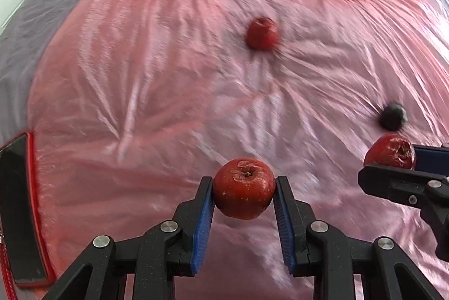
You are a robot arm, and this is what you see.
> Tell me the width of the small red apple @ (244, 186) in the real world. [cm] Number only.
2.9
> Can you tell how far the small red apple @ (244, 186) is from the camera, in cm? Number only.
10.0
